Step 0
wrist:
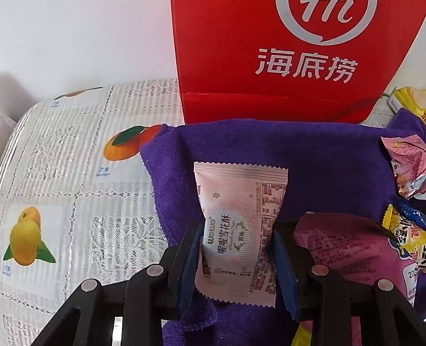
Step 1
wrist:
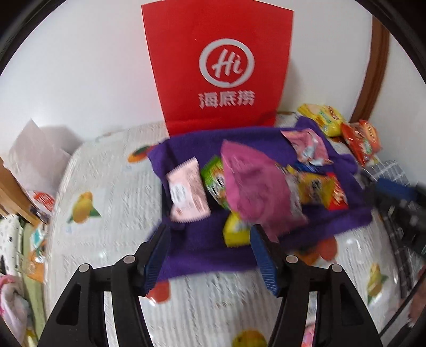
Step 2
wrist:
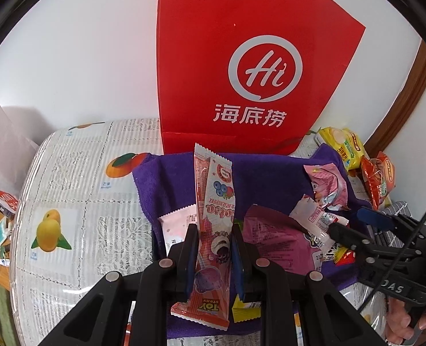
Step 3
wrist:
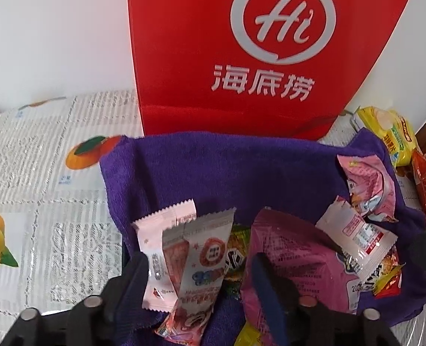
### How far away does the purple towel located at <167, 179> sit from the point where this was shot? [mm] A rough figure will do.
208 millimeters

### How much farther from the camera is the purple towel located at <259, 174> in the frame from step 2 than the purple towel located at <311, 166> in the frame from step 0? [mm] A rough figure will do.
48 millimeters

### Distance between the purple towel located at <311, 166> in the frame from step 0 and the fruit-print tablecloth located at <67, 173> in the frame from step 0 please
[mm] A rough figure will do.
258 millimeters

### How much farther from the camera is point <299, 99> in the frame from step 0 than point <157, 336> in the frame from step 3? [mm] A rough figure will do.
63 millimeters

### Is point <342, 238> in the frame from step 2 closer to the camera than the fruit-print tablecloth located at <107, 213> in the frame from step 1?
yes

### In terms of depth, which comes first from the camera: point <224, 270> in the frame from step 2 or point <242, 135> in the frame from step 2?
point <224, 270> in the frame from step 2

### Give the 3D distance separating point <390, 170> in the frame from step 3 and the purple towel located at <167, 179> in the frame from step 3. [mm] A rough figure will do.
290 millimeters

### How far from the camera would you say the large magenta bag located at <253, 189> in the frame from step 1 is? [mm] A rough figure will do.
167 millimeters

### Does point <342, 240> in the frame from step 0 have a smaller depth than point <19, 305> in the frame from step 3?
yes

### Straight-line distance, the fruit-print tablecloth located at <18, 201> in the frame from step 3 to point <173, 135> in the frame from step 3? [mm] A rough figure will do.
187 millimeters

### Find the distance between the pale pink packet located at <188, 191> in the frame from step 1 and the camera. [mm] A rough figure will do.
203 millimeters

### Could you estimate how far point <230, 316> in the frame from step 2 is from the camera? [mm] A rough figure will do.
122 millimeters

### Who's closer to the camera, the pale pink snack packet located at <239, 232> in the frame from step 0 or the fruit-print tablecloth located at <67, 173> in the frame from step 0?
the pale pink snack packet

